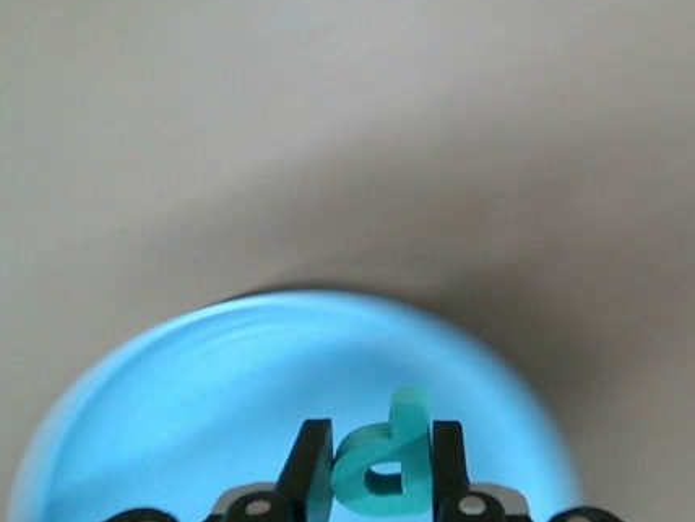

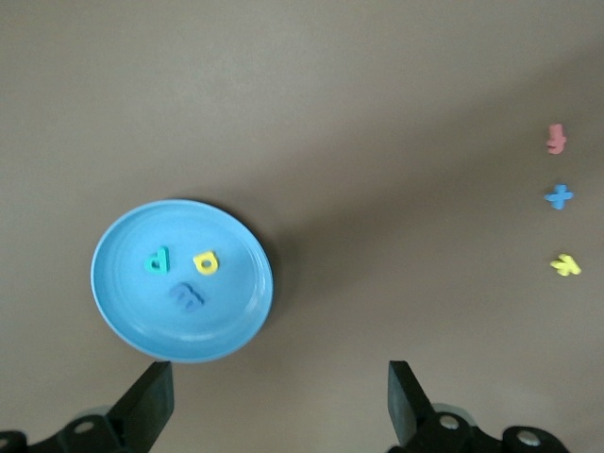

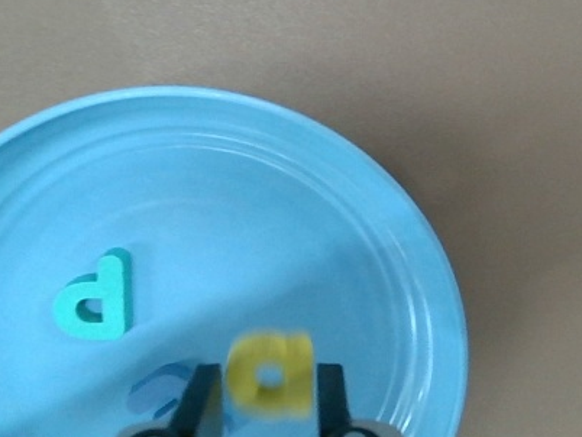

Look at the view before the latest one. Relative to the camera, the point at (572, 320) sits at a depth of 49.1cm.
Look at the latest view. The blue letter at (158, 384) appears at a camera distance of 20.7cm.
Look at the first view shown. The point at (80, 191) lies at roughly 23.9cm from the camera.
